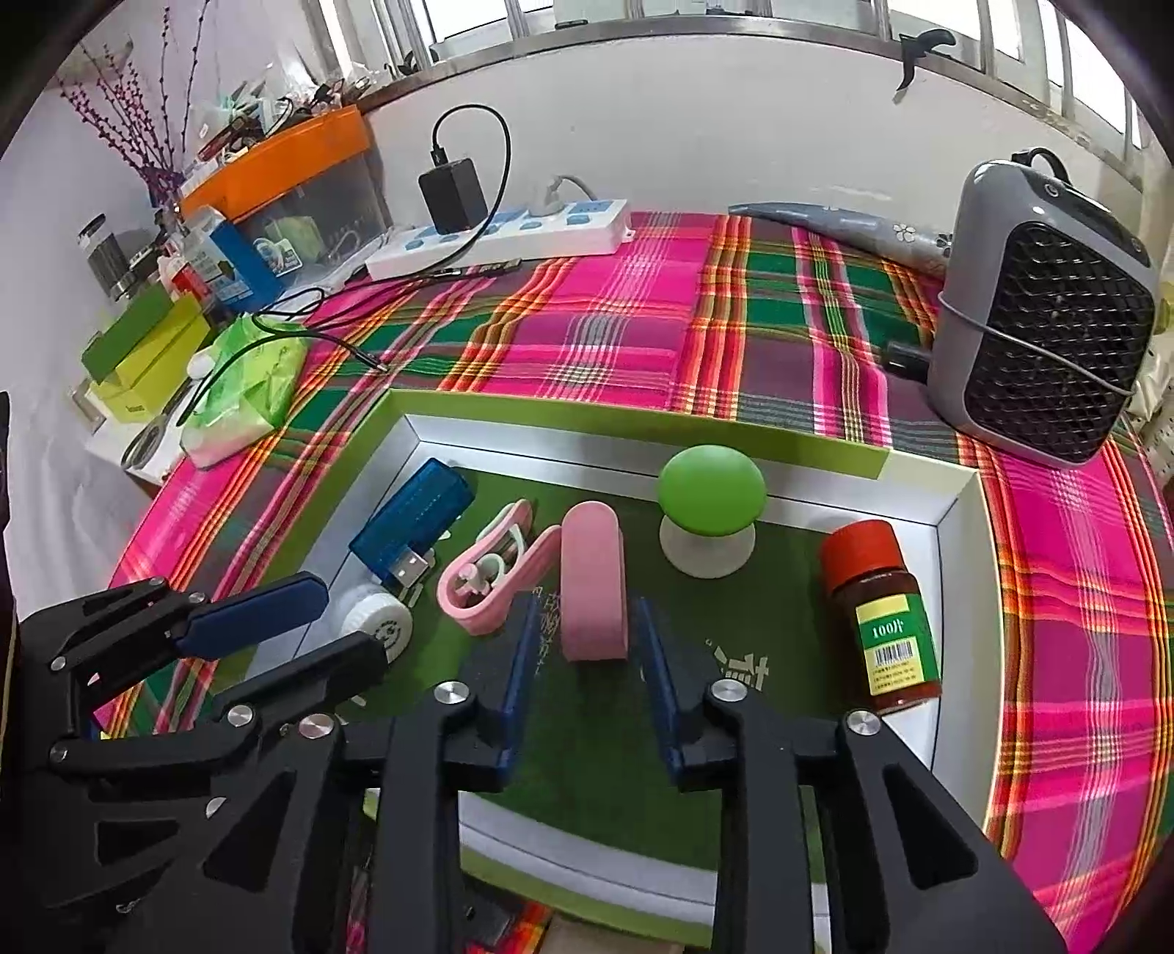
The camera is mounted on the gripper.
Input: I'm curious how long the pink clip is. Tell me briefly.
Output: Probably 4.9 cm.
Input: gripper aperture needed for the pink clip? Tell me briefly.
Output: roughly 1.9 cm
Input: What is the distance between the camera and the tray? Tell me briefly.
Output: About 11.2 cm from the camera.
